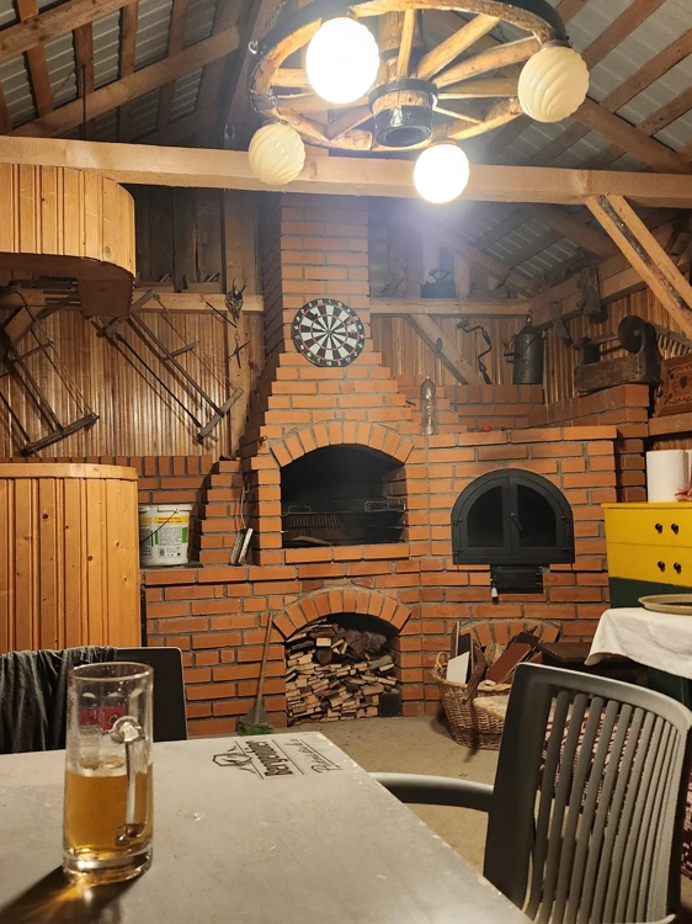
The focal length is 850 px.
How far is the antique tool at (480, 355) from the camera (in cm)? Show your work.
Edge pixels: (462, 321), (491, 384)
Physical size parallel to the image plane: about 44.4 cm
Size in the image = sqrt((491 - 462)^2 + (384 - 321)^2) = 69 px
Depth = focal length * physical size / size in the image = 850 * 44.4 / 69 = 547.0 cm
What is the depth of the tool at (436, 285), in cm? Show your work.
Edge pixels: (420, 286), (455, 286)
Physical size parallel to the image plane: about 22.5 cm
Size in the image = 455 - 420 = 35 px
Depth = focal length * physical size / size in the image = 850 * 22.5 / 35 = 546.4 cm
